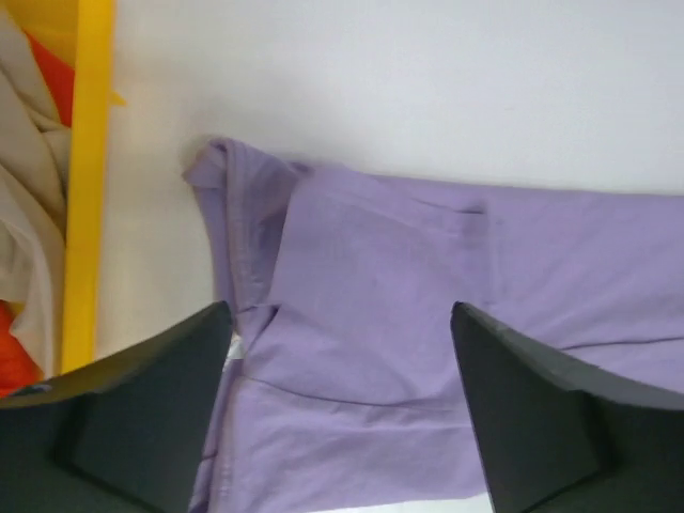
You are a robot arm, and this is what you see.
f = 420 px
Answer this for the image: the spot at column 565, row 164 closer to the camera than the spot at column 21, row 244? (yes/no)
No

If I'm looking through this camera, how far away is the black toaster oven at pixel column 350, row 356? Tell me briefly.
I can't answer that: there isn't a black toaster oven in the photo.

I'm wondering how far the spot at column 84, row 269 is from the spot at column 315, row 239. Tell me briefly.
Close to 4.9 inches.

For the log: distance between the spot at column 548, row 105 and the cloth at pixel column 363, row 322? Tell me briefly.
Somewhere around 7.7 inches.

